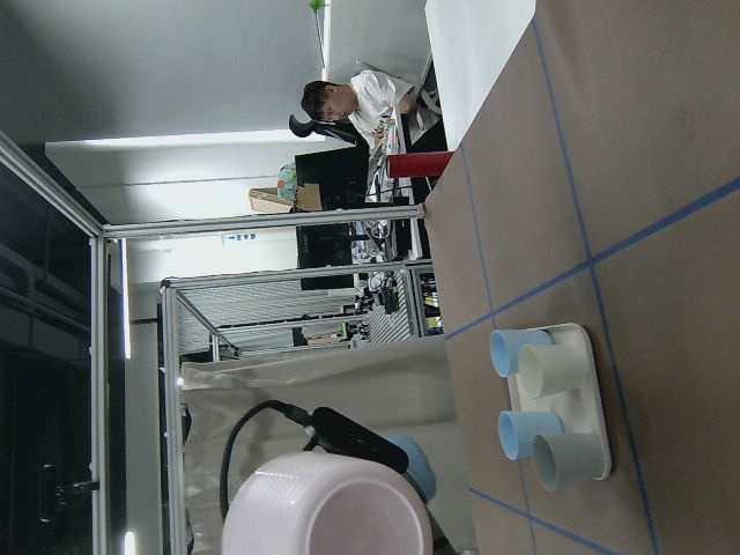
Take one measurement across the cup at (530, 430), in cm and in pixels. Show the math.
True span ≈ 6.7 cm
Edges: (530, 412), (530, 456)
Apparent span = 456 - 412 = 44 px
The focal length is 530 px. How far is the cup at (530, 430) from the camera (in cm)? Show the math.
Distance = focal length * true span / apparent span = 530 * 6.7 / 44 = 80.7 cm
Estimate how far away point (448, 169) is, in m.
1.342
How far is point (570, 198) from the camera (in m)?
0.774
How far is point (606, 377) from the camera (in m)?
0.726
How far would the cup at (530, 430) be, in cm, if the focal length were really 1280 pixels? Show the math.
Distance = focal length * true span / apparent span = 1280 * 6.7 / 44 = 194.9 cm
